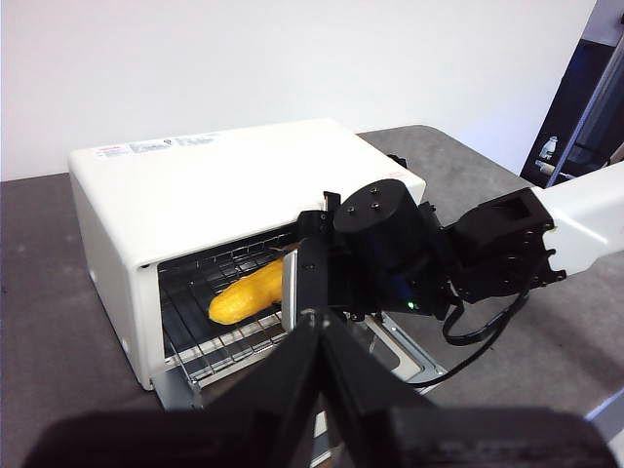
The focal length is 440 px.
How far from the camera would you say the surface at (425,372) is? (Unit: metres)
Approx. 0.521 m.

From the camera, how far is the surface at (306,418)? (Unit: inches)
Approx. 3.8 in.

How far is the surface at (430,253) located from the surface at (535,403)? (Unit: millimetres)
Approx. 355 mm.

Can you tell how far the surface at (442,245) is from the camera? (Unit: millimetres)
Approx. 335 mm.

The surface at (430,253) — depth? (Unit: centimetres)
Approx. 33.1 cm.

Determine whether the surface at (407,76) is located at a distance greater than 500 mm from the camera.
Yes.

